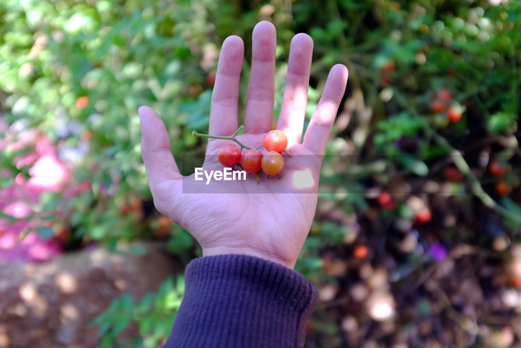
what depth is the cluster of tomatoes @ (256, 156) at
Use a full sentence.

The depth at the cluster of tomatoes @ (256, 156) is 0.307 meters.

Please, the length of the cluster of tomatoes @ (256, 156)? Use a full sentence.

The real-world length of the cluster of tomatoes @ (256, 156) comes to approximately 0.050 meters.

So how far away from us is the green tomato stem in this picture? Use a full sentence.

The green tomato stem is at a depth of 0.313 meters.

